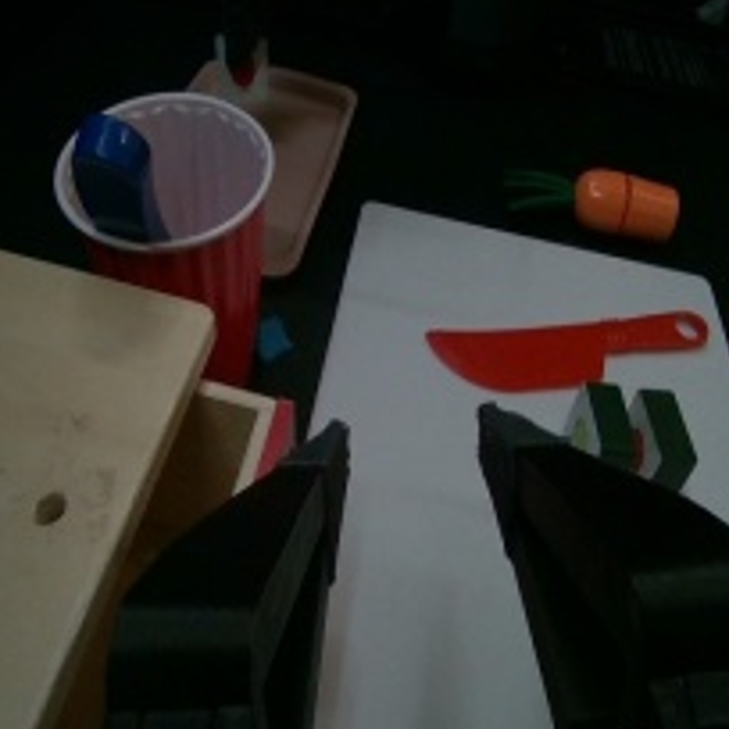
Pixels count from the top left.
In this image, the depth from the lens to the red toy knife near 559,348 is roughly 35.2 cm.
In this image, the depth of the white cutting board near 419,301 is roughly 36.9 cm.
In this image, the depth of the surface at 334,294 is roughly 37.2 cm.
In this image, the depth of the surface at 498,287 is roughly 38.1 cm.
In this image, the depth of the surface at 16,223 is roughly 39.5 cm.
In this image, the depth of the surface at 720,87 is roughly 58.9 cm.
